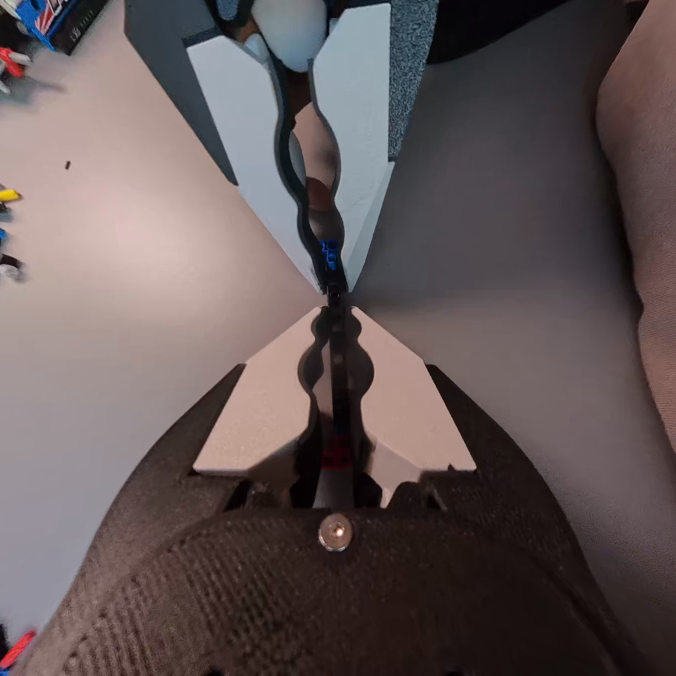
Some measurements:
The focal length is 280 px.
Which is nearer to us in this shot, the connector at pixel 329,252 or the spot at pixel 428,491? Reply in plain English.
The spot at pixel 428,491 is in front.
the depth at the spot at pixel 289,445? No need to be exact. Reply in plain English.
It's about 7 cm away.
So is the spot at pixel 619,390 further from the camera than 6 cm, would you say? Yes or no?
yes
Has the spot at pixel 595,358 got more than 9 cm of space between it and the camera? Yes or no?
yes
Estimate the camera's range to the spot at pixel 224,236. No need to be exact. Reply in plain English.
17 cm, roughly.
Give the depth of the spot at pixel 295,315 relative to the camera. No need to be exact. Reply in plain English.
Looks like 16 cm.
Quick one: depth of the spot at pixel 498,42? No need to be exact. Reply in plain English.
I'd say 19 cm.
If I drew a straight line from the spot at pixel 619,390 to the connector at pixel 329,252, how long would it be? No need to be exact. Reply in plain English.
16 cm
